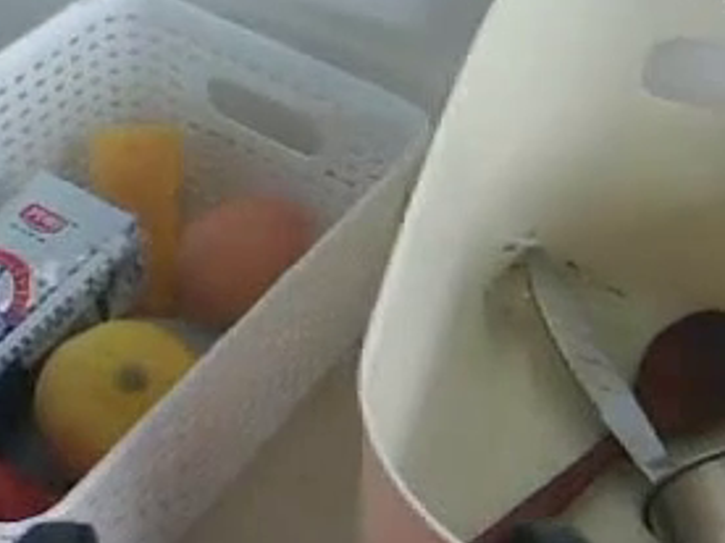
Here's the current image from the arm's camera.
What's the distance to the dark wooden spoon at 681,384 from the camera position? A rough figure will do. About 458 mm.
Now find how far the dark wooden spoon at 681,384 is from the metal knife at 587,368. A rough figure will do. About 35 mm.
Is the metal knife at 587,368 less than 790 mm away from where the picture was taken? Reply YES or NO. YES.
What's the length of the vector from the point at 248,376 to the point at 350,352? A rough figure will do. About 93 mm.
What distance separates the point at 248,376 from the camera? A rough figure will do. About 390 mm.
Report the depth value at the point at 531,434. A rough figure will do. About 457 mm.
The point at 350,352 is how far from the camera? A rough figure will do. About 478 mm.
